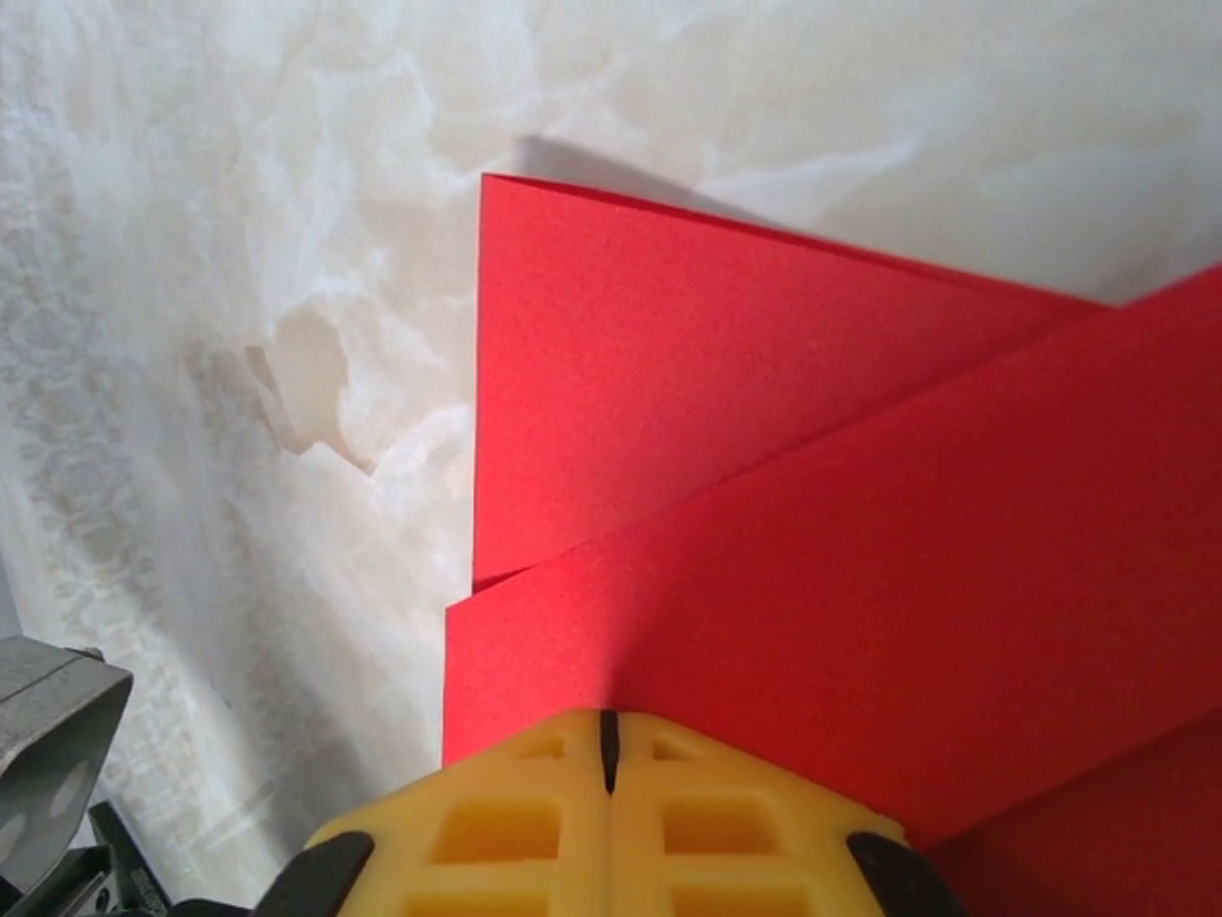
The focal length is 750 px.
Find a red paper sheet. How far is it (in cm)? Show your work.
Position in the image: (951, 602)
Edge pixels: (804, 448), (972, 823)
Span in pixels = sqrt((972 - 804)^2 + (823 - 448)^2) = 411 px
Actual span: about 3.5 cm
Depth = focal length * actual span / span in pixels = 750 * 3.5 / 411 = 6.4 cm
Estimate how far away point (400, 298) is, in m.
0.105
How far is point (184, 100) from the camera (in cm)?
13.9
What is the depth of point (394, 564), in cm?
12.5
